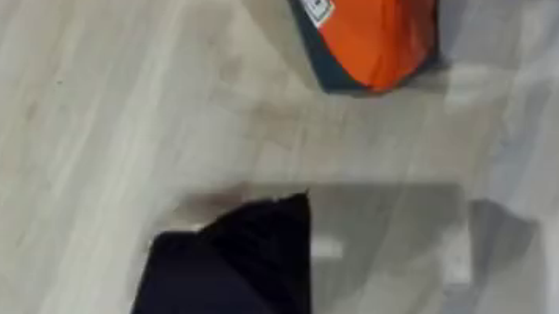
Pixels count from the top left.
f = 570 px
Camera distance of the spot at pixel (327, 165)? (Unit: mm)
It's roughly 359 millimetres from the lens.
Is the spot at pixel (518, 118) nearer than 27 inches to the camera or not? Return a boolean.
True
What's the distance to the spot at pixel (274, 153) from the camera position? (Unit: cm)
36.3 centimetres.
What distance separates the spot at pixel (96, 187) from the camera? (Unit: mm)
Its depth is about 368 millimetres.
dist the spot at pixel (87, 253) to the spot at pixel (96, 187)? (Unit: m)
roughly 0.041 metres
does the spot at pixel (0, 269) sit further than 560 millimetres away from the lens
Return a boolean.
False
